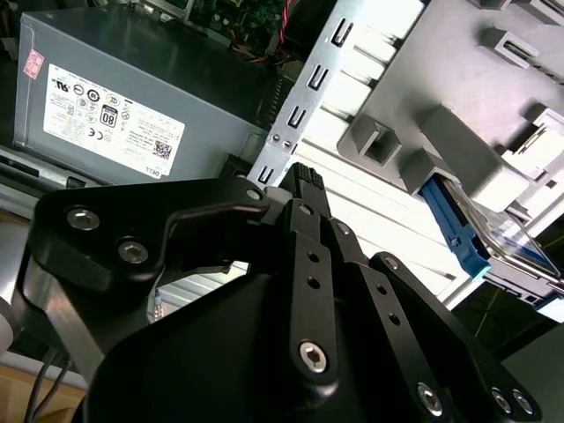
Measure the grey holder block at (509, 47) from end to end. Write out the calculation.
Actual size ≈ 4.1 cm
Edge pixels: (484, 31), (525, 58)
Size in the image = √((525 - 484)² + (58 - 31)²) = 49 px
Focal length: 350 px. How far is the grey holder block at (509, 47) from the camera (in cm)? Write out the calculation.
Distance = focal length · actual size / size in the image = 350 · 4.1 / 49 = 29.3 cm
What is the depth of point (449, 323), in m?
0.098
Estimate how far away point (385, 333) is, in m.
0.078
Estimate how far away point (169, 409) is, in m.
0.053
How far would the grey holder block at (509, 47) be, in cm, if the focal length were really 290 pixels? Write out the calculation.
Distance = focal length · actual size / size in the image = 290 · 4.1 / 49 = 24.3 cm
